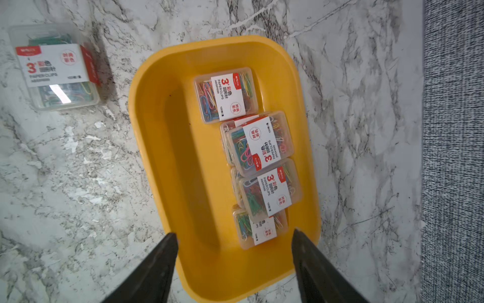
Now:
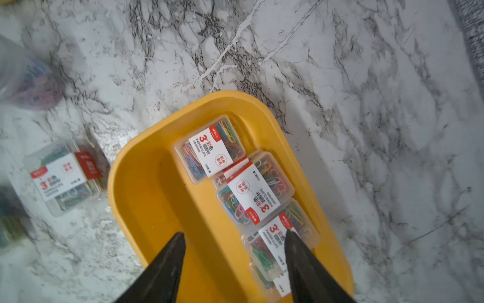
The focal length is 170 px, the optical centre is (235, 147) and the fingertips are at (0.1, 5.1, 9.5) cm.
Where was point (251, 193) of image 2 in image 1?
[261, 141]
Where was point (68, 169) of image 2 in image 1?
[68, 60]
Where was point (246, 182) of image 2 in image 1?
[259, 130]
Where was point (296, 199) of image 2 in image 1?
[292, 160]
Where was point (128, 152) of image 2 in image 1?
[156, 62]
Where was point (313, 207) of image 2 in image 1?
[303, 172]
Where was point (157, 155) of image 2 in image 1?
[171, 84]
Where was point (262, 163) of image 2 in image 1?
[273, 121]
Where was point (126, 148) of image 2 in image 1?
[155, 56]
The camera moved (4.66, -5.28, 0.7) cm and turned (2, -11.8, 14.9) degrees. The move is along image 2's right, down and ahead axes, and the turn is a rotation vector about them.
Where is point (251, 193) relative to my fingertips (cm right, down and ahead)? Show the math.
Match in image 1: (261, 141)
Lens distortion: small, but non-square pixels can throw off triangulation
Depth by eye ≈ 16.7 cm
Right of the camera ≈ 1.6 cm
Down from the camera ≈ 4.2 cm
Offset = (right, down, depth) - fingertips = (1.6, 4.2, 16.7) - (0.1, 5.1, 9.5) = (1.5, -0.9, 7.2) cm
Would the fingertips close on that exact spot? no
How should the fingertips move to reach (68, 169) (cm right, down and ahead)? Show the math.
Match in image 1: (68, 60)
Lens distortion: small, but non-square pixels can throw off triangulation
Depth by eye ≈ 18.1 cm
Right of the camera ≈ -17.9 cm
Down from the camera ≈ 2.2 cm
Offset = (right, down, depth) - fingertips = (-17.9, 2.2, 18.1) - (0.1, 5.1, 9.5) = (-18.0, -2.9, 8.6) cm
Would the fingertips close on that exact spot? no
